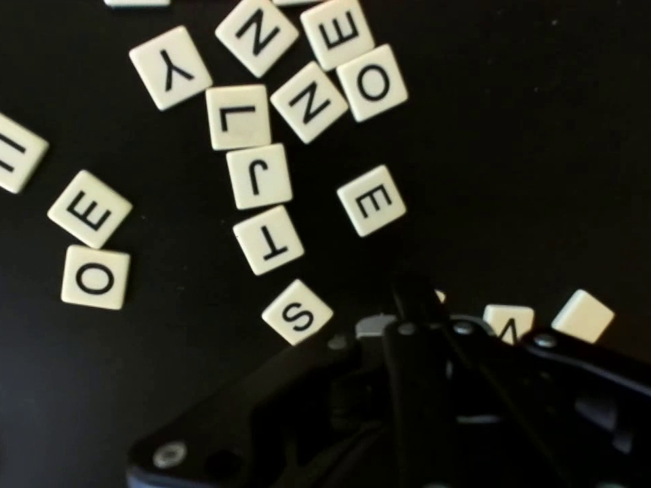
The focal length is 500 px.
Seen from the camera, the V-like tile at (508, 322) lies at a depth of 19.1 cm.
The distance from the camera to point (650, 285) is 19.9 cm.
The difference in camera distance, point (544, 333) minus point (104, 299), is -4.0 cm.
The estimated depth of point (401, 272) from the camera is 18.0 cm.
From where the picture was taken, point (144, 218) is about 16.1 cm away.
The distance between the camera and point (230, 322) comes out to 17.3 cm.
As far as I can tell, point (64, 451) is 17.4 cm from the camera.
